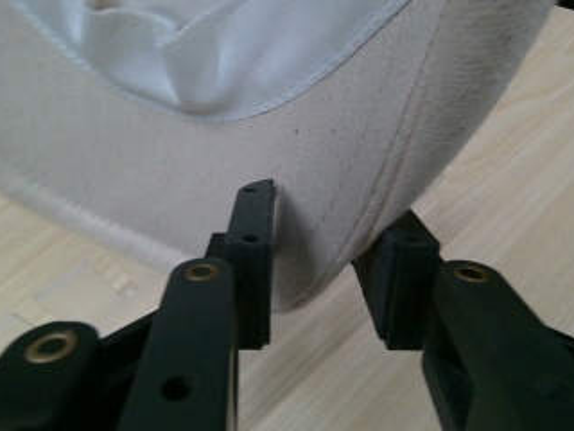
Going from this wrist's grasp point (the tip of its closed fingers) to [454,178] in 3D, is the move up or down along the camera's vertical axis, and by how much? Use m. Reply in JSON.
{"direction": "up", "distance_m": 0.026}

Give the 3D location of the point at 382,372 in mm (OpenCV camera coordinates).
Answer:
(49, 80, 197)

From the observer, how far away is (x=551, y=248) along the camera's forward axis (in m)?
0.218

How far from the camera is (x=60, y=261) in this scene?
0.275 m

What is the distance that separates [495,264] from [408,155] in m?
0.168

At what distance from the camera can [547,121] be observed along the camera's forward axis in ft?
0.890

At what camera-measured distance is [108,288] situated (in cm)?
20.6

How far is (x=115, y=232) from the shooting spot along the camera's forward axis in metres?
0.179

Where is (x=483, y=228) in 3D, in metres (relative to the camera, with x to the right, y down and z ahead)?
(0.118, 0.008, 0.233)

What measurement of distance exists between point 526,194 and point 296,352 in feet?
0.561

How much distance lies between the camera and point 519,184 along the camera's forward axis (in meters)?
0.246

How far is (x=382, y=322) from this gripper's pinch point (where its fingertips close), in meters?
0.034

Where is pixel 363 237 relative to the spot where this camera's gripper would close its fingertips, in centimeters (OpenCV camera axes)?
(0.8, 0.3, -1.6)

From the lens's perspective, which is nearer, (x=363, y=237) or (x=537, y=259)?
(x=363, y=237)

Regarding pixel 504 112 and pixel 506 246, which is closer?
pixel 506 246

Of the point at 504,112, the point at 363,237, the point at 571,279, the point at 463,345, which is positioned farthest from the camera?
the point at 504,112

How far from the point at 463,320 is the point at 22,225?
335 millimetres

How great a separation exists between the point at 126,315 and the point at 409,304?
0.189 meters

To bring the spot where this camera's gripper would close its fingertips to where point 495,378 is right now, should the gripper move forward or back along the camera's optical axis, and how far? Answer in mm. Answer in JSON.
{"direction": "back", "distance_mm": 60}

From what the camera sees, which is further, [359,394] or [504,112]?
[504,112]

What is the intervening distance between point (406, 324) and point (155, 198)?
0.124 metres

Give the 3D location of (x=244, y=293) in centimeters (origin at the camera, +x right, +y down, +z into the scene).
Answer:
(-0.9, 1.6, 8.2)

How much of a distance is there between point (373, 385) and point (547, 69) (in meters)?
0.278

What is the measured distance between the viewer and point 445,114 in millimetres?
78

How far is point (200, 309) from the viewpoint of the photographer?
6.5 centimetres

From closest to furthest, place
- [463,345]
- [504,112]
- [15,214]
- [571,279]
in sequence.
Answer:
[463,345] < [571,279] < [504,112] < [15,214]

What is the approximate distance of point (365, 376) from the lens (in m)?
0.197
